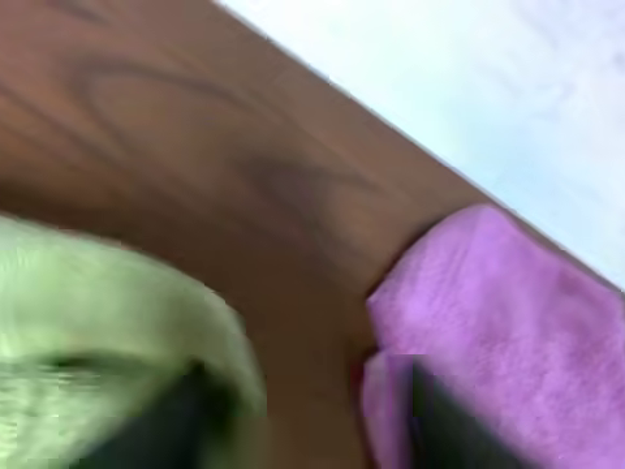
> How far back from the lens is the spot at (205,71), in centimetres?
25.8 centimetres.
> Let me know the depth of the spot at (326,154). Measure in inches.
11.6 inches.
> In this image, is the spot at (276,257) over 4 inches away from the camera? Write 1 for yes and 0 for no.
1
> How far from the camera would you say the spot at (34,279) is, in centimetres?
14.1 centimetres.
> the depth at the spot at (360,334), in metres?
0.265 metres.
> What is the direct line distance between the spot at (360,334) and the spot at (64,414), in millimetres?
166 millimetres.
